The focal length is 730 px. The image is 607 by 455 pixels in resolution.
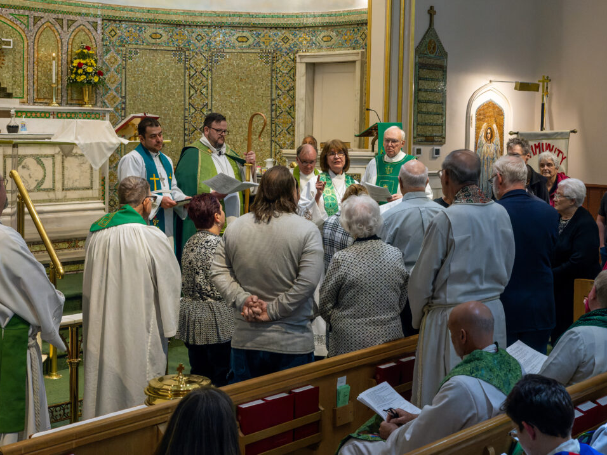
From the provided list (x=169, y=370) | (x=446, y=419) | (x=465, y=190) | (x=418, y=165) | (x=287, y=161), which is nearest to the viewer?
(x=446, y=419)

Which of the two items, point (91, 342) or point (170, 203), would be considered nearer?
point (91, 342)

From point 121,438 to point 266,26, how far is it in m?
10.1

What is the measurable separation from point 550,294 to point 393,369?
1.15 meters

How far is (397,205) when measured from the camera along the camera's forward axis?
4267 millimetres

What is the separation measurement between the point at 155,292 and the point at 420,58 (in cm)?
681

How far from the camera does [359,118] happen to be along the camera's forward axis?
37.2 ft

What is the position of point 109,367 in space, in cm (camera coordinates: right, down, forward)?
(-110, 79, 421)

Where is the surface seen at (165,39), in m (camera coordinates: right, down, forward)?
(-2.17, -2.97, 11.64)

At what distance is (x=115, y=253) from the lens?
4.14m

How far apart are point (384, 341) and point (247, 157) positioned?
3.52 m

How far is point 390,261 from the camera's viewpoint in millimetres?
3657

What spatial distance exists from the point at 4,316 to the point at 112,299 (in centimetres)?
73

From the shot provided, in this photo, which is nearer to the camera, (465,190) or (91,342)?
(465,190)

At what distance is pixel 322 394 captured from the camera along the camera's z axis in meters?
3.29

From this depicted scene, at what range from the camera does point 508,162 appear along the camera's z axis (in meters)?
4.26

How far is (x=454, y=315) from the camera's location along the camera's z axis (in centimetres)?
269

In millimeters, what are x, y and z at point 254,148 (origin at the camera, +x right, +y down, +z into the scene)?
(-798, -1280, 11955)

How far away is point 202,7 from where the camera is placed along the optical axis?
11.9 m

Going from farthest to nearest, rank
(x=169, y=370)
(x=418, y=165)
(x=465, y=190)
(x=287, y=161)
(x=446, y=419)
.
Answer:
(x=287, y=161) > (x=169, y=370) > (x=418, y=165) > (x=465, y=190) > (x=446, y=419)

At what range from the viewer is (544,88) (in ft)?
38.2

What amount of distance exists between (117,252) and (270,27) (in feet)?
27.9

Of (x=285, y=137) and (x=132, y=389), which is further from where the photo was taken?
(x=285, y=137)
